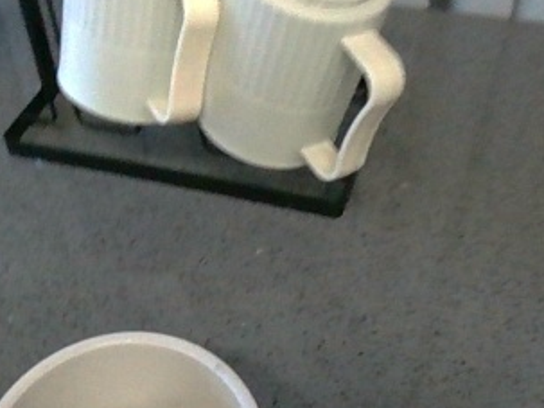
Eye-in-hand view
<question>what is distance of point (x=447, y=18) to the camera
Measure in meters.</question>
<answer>0.559m</answer>
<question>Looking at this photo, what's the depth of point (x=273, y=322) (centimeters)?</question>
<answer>35.6cm</answer>
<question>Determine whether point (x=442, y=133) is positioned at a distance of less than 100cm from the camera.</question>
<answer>yes</answer>
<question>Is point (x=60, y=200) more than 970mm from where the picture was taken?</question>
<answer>no</answer>
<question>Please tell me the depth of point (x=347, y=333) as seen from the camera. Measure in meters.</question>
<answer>0.350m</answer>
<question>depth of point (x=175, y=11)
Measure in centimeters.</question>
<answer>33.4cm</answer>
